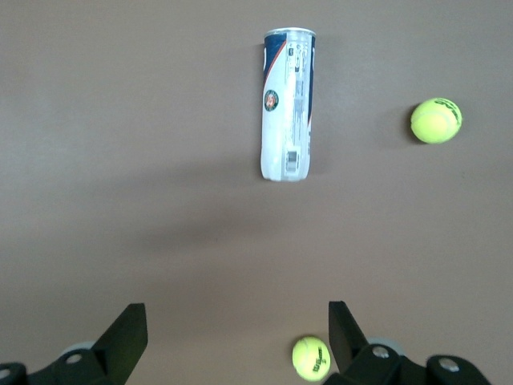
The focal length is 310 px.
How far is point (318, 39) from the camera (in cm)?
47.9
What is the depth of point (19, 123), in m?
0.517
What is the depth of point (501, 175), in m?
0.512
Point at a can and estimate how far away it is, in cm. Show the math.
Pixel: (289, 47)
Edge pixels: (283, 180), (290, 28)
Apparent size = √((290 - 283)² + (180 - 28)²) = 152 px
Actual size ≈ 20.8 cm
Depth = focal length × actual size / apparent size = 310 × 20.8 / 152 = 42.4 cm
